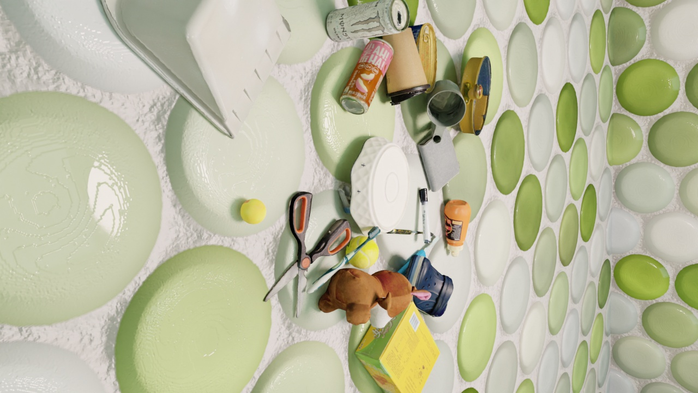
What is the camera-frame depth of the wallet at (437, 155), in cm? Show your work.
Edge pixels: (432, 129), (447, 183)
True size across the line of sight ≈ 13.7 cm
Apparent size = sqrt((447 - 432)^2 + (183 - 129)^2) = 56 px
Focal length ≈ 500 px
Depth = focal length * true size / apparent size = 500 * 13.7 / 56 = 122.3 cm
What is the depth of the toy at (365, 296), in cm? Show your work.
Edge pixels: (325, 290), (429, 298)
True size across the line of sight ≈ 20.1 cm
Apparent size = sqrt((429 - 325)^2 + (298 - 290)^2) = 104 px
Depth = focal length * true size / apparent size = 500 * 20.1 / 104 = 96.6 cm
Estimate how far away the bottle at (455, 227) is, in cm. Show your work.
Edge pixels: (457, 199), (457, 256)
True size across the line of sight ≈ 14.7 cm
Apparent size = 256 - 199 = 57 px
Depth = focal length * true size / apparent size = 500 * 14.7 / 57 = 128.9 cm
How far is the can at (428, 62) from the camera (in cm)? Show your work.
Edge pixels: (414, 25), (430, 91)
True size across the line of sight ≈ 14.9 cm
Apparent size = sqrt((430 - 414)^2 + (91 - 25)^2) = 68 px
Depth = focal length * true size / apparent size = 500 * 14.9 / 68 = 109.6 cm
